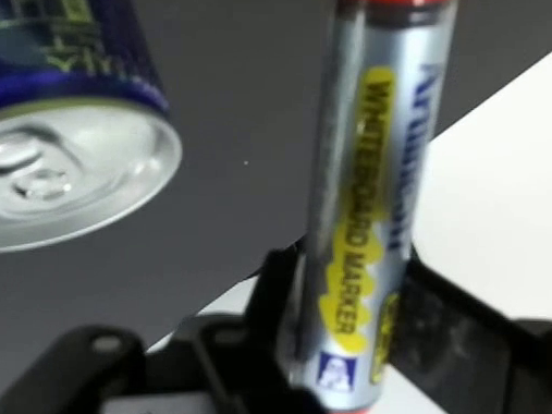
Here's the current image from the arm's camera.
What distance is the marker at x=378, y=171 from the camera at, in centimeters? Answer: about 12.4 cm
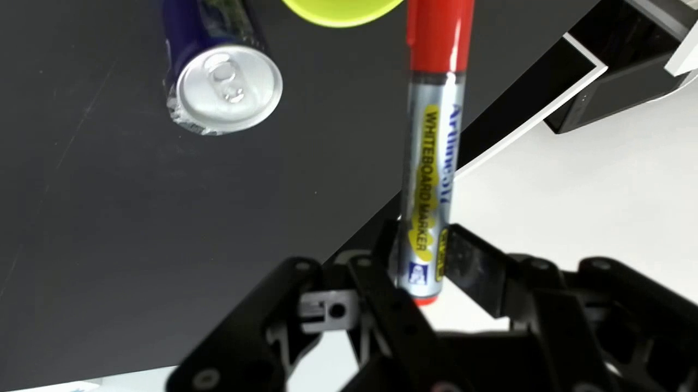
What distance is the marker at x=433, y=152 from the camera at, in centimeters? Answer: about 13.2 cm
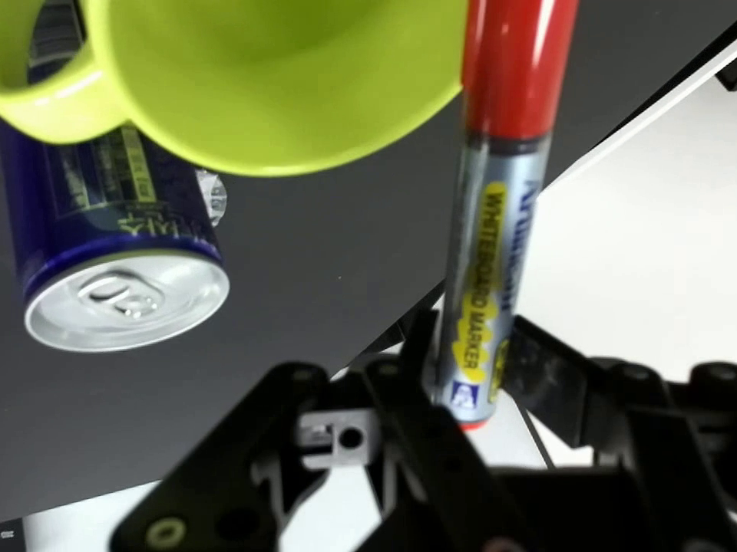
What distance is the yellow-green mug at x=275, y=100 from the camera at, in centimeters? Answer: about 15.1 cm
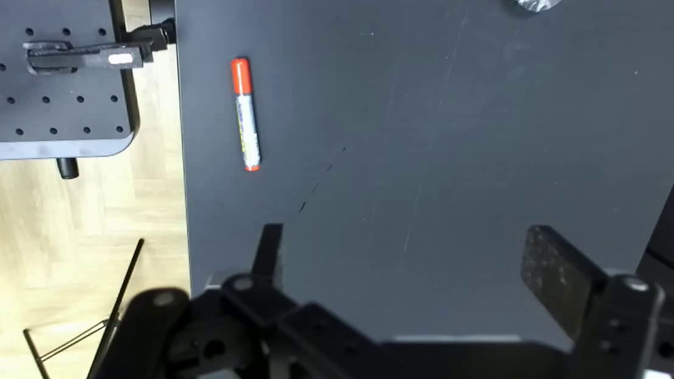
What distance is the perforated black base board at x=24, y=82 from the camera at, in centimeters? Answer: about 39.7 cm
